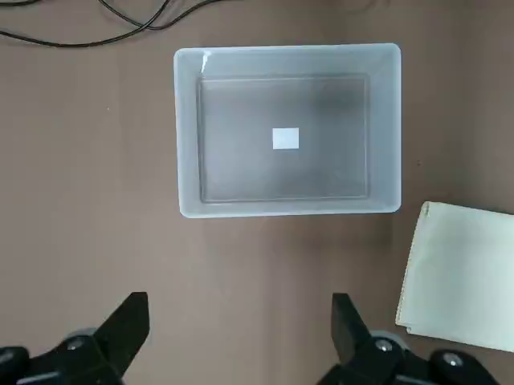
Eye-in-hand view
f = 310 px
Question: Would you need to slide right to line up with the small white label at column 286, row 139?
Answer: yes

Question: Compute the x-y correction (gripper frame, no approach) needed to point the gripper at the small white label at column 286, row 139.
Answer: right 0.050 meters, then up 0.100 meters

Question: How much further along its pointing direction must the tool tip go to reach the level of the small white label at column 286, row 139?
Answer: 0.409 meters

